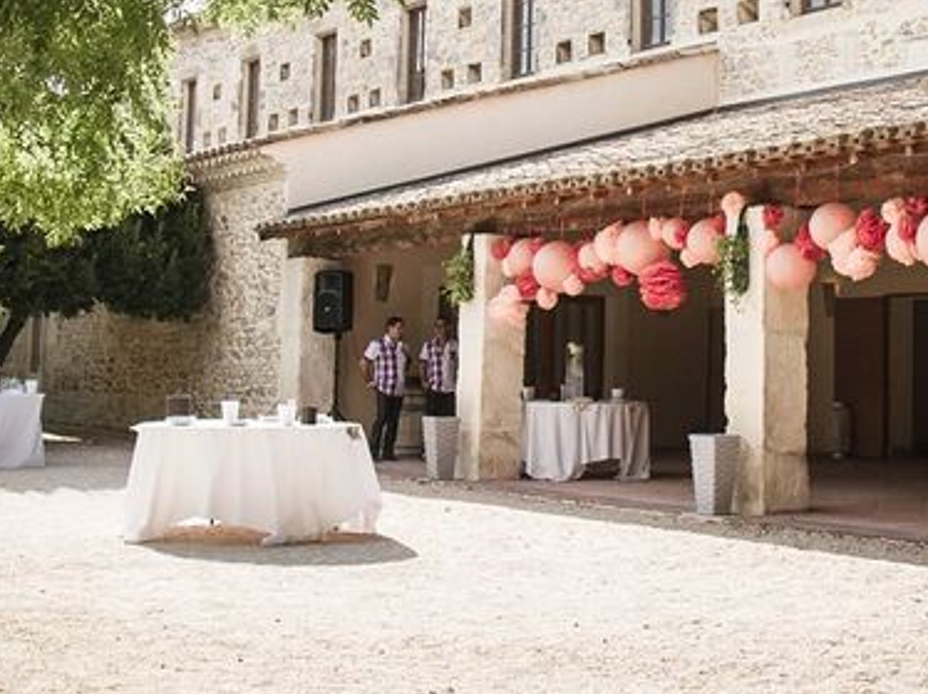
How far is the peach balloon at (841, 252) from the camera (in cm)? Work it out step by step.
Opposite edges: (849, 228), (839, 275)
Real span ~ 30.8 cm
Span in pixels = sqrt((849 - 839)**2 + (275 - 228)**2) = 48 px
Focal length ~ 1450 px
Depth = focal length * real span / span in pixels = 1450 * 30.8 / 48 = 930.4 cm
